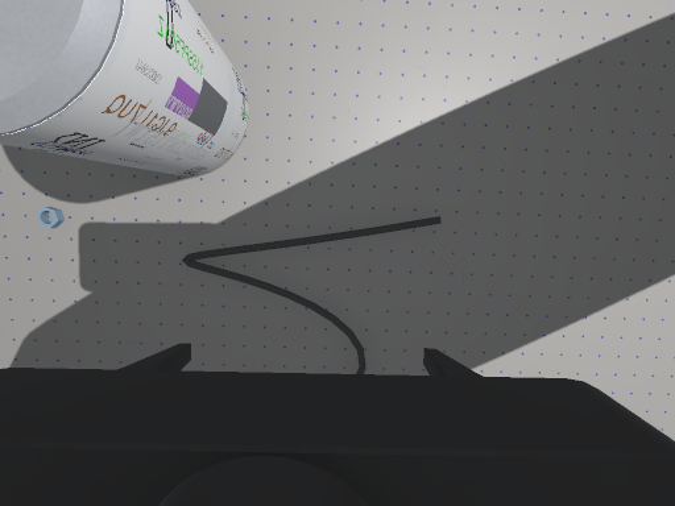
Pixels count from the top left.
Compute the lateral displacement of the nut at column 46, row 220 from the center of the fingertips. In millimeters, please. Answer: Left by 140 millimeters
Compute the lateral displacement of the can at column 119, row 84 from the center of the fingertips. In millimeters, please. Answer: Left by 37 millimeters
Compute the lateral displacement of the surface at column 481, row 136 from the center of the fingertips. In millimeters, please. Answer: Right by 89 millimeters
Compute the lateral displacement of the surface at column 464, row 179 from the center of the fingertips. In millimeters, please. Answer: Right by 81 millimeters
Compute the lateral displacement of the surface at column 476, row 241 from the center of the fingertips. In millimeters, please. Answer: Right by 89 millimeters
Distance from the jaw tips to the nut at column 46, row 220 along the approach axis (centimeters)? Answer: 5.0 centimeters
